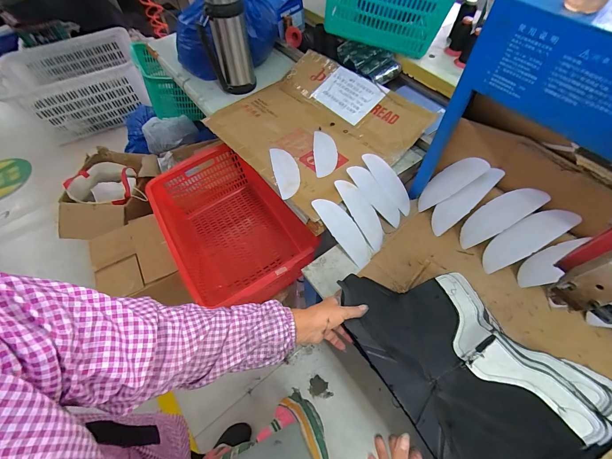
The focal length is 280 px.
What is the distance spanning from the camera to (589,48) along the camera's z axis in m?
0.35

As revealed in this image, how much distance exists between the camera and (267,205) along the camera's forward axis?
1220 mm

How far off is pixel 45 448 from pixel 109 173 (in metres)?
1.41

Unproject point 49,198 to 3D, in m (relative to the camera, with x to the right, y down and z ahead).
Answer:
(-1.670, -0.200, 1.815)

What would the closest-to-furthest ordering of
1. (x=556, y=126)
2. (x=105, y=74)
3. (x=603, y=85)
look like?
(x=603, y=85) → (x=556, y=126) → (x=105, y=74)

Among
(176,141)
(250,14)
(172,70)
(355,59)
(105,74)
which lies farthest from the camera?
(105,74)

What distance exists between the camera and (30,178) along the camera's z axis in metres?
1.81

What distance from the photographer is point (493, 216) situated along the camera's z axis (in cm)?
63.1

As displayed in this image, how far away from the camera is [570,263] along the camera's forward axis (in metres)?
0.32

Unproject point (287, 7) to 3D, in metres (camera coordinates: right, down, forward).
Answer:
(-0.071, -0.856, 1.076)

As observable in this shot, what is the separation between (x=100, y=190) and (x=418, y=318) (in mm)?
1438

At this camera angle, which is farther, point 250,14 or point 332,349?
point 332,349

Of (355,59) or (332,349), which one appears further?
(332,349)

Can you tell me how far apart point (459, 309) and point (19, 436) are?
55.8 centimetres

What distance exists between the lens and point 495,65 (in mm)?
449

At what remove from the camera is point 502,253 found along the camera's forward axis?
621mm

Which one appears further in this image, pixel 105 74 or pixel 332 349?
pixel 105 74

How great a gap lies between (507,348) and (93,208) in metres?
1.52

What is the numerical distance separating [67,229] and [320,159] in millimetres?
1208

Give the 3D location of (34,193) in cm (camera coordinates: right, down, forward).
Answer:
(-175.4, -23.1, 180.3)

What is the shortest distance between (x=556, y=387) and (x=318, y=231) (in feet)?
1.58

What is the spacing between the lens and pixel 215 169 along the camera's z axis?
1.12 meters

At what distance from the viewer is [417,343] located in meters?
0.48
